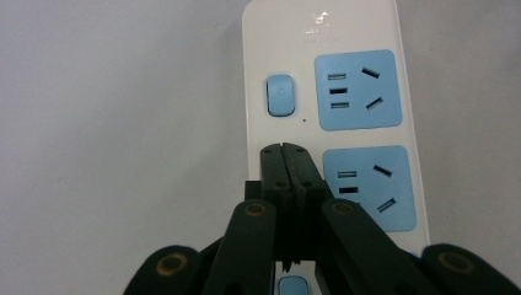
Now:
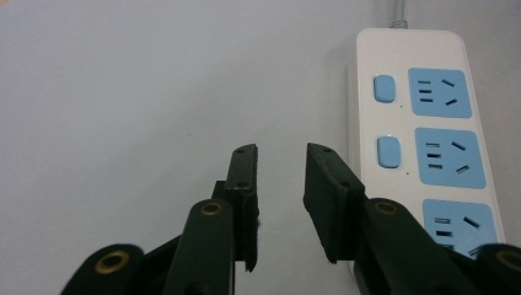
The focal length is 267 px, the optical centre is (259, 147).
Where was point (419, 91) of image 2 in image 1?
[330, 92]
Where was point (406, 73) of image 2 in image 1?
[311, 65]
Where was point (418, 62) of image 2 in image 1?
[328, 44]
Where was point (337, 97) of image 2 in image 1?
[239, 101]
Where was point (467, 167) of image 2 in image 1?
[393, 201]
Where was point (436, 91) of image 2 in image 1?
[354, 88]
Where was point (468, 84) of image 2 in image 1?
[399, 69]
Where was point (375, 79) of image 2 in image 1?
[267, 82]
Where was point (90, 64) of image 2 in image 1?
out of view
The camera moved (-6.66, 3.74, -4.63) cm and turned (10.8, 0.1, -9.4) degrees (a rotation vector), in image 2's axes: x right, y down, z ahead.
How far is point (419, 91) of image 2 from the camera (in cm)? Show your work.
Match in image 1: (330, 92)
Lens distortion: small
Without the rotation = (330, 92) rotated by (-10.8, -0.1, 9.4) degrees = (332, 155)
Disparity in x = 332 - 419 = -87 px
Pixels from centre = 332 - 259 = 73 px
Depth = (focal length * move right - pixels from centre * move ahead) / disparity = (267 * (-6.66) - 73 * (-4.63)) / (-87) = (-1778.22 - (-337.99)) / (-87) = -1440.23 / (-87) = 16.6 cm
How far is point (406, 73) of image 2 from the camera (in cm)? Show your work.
Match in image 1: (311, 65)
Lens distortion: small
Without the rotation = (311, 65) rotated by (-10.8, -0.1, 9.4) degrees = (317, 127)
Disparity in x = 317 - 406 = -89 px
Pixels from centre = 317 - 259 = 58 px
Depth = (focal length * move right - pixels from centre * move ahead) / disparity = (267 * (-6.66) - 58 * (-4.63)) / (-89) = (-1778.22 - (-268.54)) / (-89) = -1509.68 / (-89) = 17.0 cm
